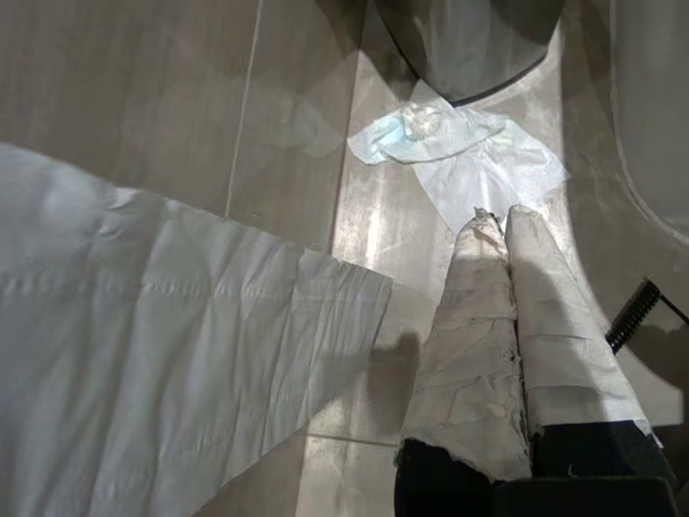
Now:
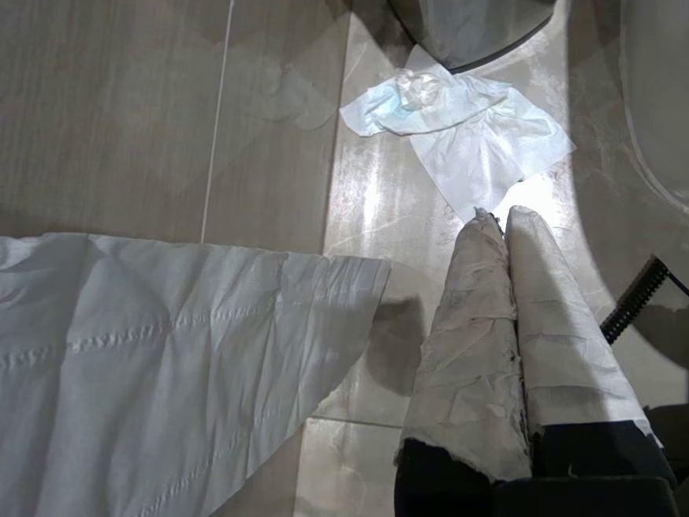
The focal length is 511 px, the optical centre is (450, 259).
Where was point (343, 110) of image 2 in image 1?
[350, 140]
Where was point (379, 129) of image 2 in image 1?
[384, 157]
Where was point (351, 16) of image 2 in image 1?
[359, 54]
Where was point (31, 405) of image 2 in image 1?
[116, 326]
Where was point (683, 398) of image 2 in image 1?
[678, 418]
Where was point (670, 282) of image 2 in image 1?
[662, 304]
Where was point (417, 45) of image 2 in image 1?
[421, 80]
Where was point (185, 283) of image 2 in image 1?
[226, 255]
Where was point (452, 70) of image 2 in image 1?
[453, 103]
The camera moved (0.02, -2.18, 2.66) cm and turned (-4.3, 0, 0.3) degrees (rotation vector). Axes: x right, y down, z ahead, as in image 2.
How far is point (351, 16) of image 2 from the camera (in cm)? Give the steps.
Match in image 1: (359, 54)
Lens distortion: small
With the camera's turn undone = (359, 54) rotated by (4.3, 0, -0.3) degrees = (355, 9)
Parallax in y = 9 - 16 = -7 px, too small to triangulate
Depth by eye ≈ 63.7 cm
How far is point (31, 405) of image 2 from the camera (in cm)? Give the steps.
Match in image 1: (116, 326)
Lens distortion: small
With the camera's turn undone = (116, 326) rotated by (4.3, 0, -0.3) degrees = (119, 289)
Parallax in y = 289 - 405 = -116 px
Pixels from centre = 289 - 259 = 30 px
Depth = (focal length · move down - pixels from centre · move ahead) / parallax = (511 · (-2.18) - 30 · 2.66) / (-116) = (-1113.98 - 79.8) / (-116) = -1193.78 / (-116) = 10.3 cm
